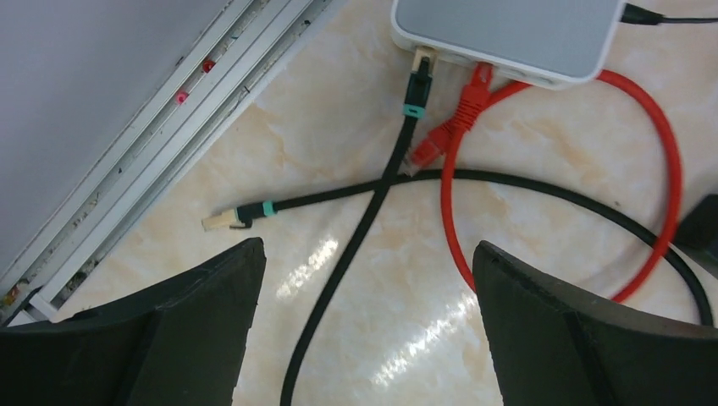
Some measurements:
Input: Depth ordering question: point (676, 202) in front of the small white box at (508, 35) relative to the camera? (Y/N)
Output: N
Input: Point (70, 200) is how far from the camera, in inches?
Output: 9.5 in
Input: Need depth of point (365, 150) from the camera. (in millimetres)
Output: 212 mm
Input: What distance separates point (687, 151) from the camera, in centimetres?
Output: 20.3 cm
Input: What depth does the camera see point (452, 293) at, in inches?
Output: 8.9 in
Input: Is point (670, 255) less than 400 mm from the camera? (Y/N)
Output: Y
